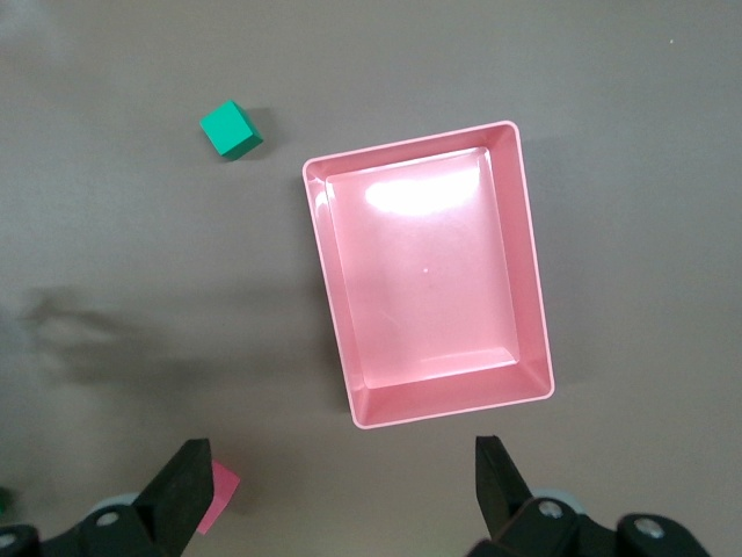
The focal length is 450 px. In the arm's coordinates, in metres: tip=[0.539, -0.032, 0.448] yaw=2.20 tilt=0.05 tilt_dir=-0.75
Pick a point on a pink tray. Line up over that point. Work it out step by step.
Pink tray: pixel (528, 267)
Going straight down, the gripper lands at: (380, 282)
Error right in the image ≈ 0.176 m
Error up in the image ≈ 0.026 m
Image right, in the arm's axes = (cos(yaw), sin(yaw)) = (cos(2.20), sin(2.20)) = (-0.589, 0.808)
Image up, in the arm's axes = (-sin(yaw), cos(yaw)) = (-0.808, -0.589)
Move = error right * image right + error up * image up = 0.176 * (-0.589, 0.808) + 0.026 * (-0.808, -0.589) = (-0.125, 0.127) m
New position = tip + move = (0.539, -0.032) + (-0.125, 0.127) = (0.414, 0.095) m
Length of the move = sqrt((-0.125)^2 + 0.127^2) = 0.178 m
Lined up before the move (within 0.02 m)? 0.178 >= 0.02, so no
